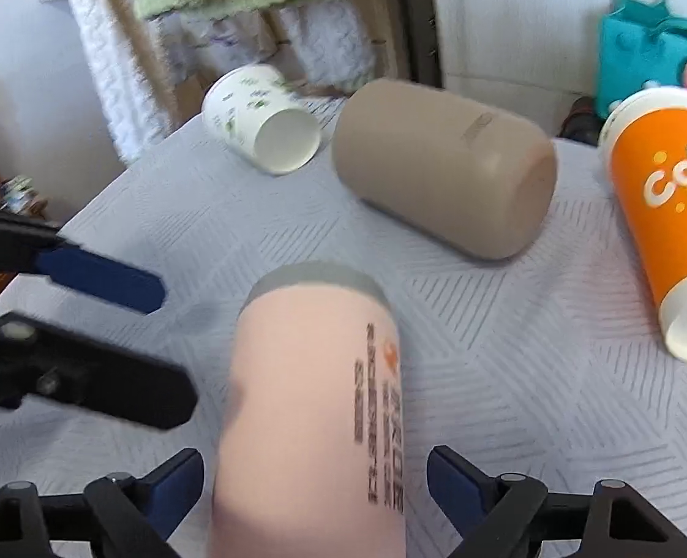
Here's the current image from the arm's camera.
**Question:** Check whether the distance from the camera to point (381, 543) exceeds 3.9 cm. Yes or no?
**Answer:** yes

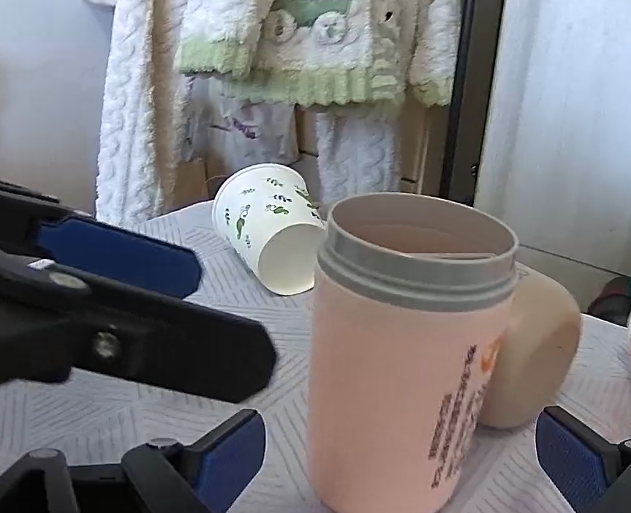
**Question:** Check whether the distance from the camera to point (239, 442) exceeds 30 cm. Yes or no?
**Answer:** no

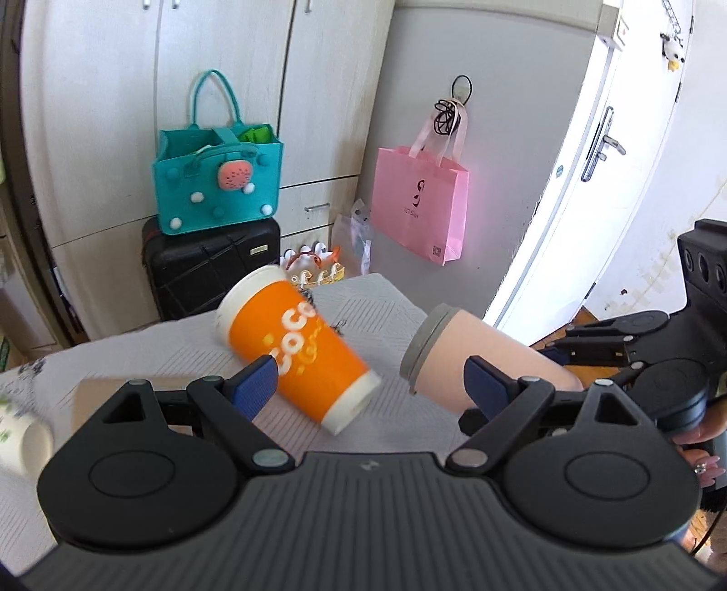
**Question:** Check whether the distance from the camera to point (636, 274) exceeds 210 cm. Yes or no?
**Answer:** no

